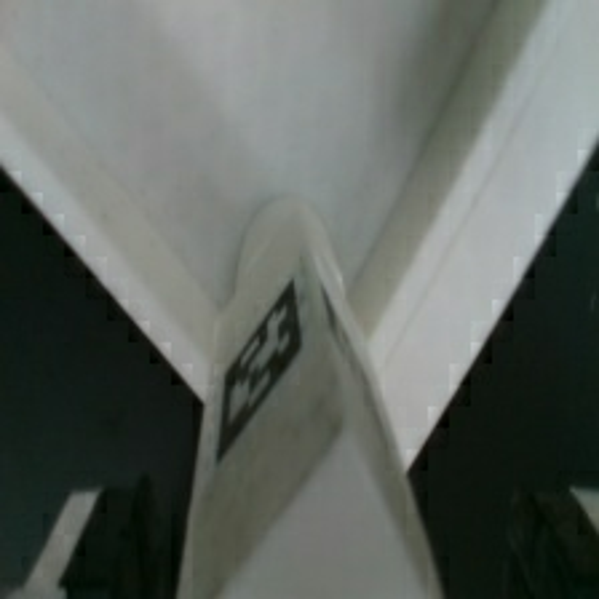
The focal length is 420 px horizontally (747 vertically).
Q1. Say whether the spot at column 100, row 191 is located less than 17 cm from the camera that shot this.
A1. yep

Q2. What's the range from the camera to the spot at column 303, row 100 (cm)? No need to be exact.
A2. 13

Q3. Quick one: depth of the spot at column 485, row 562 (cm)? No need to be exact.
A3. 18

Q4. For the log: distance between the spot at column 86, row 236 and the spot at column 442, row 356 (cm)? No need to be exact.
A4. 10

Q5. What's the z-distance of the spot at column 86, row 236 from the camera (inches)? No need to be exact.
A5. 4

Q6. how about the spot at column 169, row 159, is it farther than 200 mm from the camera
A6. nope

